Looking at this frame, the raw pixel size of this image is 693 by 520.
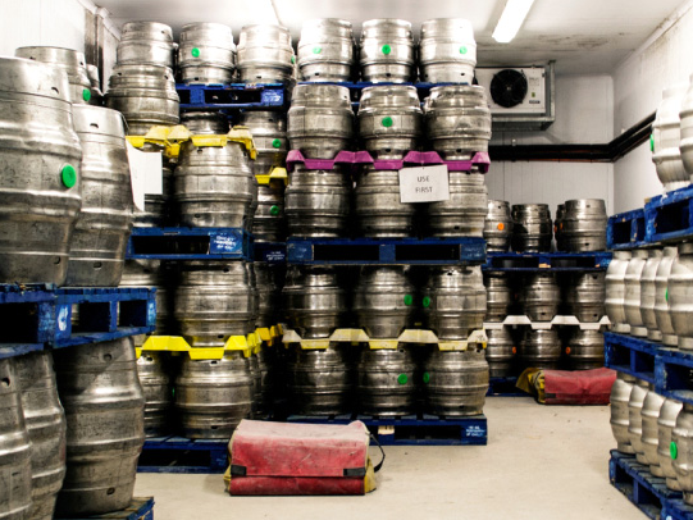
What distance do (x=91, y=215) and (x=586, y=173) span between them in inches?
416

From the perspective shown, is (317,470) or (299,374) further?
(299,374)

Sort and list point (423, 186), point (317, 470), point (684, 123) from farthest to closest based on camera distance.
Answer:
point (423, 186) → point (317, 470) → point (684, 123)

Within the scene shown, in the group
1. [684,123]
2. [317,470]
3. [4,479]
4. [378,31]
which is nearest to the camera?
[4,479]

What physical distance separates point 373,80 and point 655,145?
4373 millimetres

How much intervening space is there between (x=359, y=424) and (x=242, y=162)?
86.3 inches

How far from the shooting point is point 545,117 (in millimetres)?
12691

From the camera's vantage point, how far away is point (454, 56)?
8989mm

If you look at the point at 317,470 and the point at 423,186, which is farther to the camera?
the point at 423,186

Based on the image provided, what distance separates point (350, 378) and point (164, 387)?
180 cm

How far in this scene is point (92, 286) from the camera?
14.5ft

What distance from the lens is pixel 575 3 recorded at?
33.4 feet

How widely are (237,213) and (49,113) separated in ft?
11.7

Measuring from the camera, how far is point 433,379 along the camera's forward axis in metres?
7.68

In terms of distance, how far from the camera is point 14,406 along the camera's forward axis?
10.4 ft

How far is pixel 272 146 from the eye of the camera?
854 centimetres

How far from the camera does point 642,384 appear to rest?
17.7ft

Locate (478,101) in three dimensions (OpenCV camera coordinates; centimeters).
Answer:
(117, -139, 778)

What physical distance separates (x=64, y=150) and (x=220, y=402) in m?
3.71

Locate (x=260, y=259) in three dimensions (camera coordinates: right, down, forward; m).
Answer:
(-0.77, -0.01, 8.13)

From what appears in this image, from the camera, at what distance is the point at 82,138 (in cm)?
425

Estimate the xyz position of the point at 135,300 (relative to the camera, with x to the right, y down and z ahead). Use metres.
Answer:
(-1.11, 0.21, 4.81)

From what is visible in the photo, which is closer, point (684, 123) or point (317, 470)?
point (684, 123)
